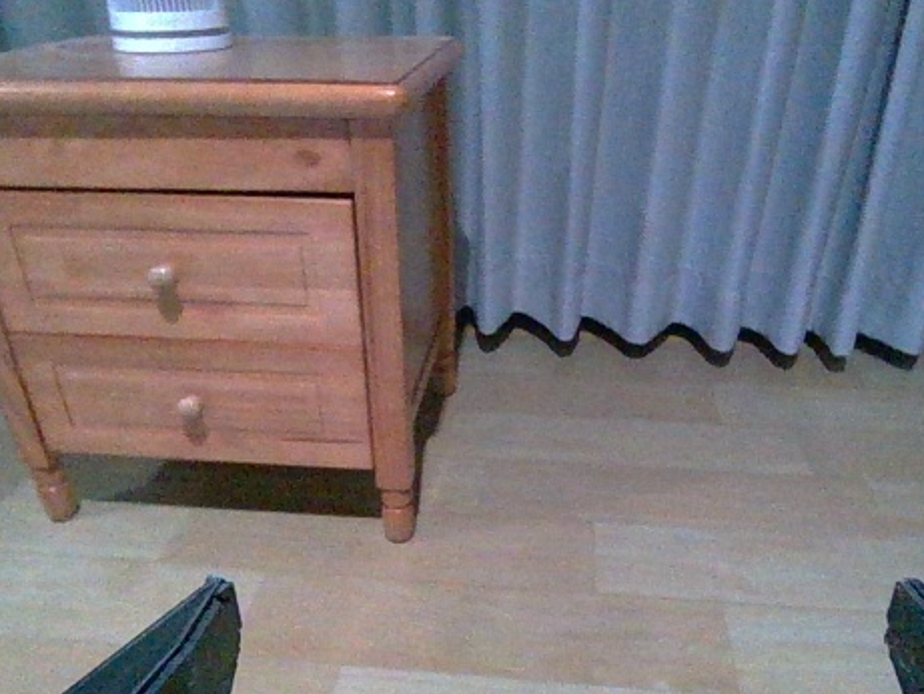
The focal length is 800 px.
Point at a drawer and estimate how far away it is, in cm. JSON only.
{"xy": [139, 265], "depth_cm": 73.9}
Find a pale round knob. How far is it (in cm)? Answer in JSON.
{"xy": [193, 406], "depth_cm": 78.9}
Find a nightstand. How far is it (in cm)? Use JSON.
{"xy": [201, 241], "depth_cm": 72.4}
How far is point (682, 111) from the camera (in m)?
0.98
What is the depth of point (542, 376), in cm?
128.6
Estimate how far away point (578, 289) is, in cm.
113.1
